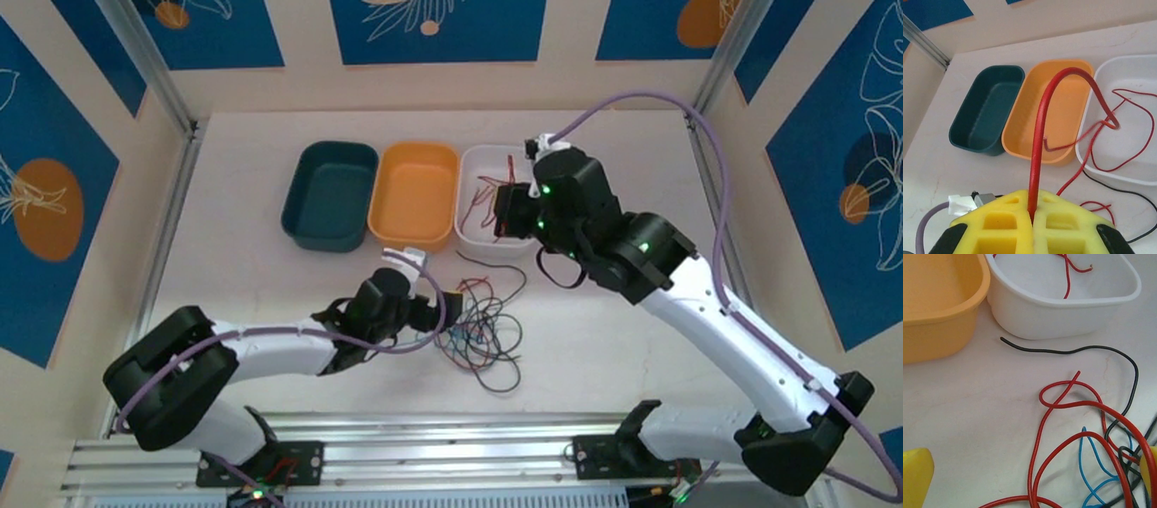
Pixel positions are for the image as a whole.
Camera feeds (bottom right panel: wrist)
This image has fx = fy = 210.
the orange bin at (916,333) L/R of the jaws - left
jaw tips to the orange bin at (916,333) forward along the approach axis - 6.3 cm
